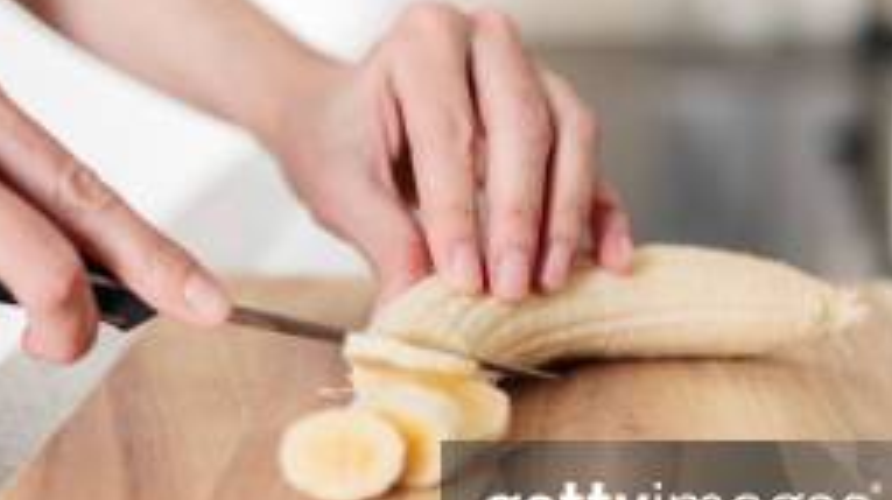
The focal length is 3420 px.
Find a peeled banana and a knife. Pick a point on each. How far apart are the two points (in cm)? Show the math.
Peeled banana: pixel (540, 330), depth: about 105.6 cm
Knife: pixel (243, 316), depth: about 100.7 cm
Gap across the image: about 9.2 cm
Depth gap = 105.6 - 100.7 = 4.9 cm
Total distance = sqrt(gap across the image^2 + depth gap^2) = sqrt(9.2^2 + 4.9^2) = 10.4 cm
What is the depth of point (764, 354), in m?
1.070
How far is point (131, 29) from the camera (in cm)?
124.4
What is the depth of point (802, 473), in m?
0.964
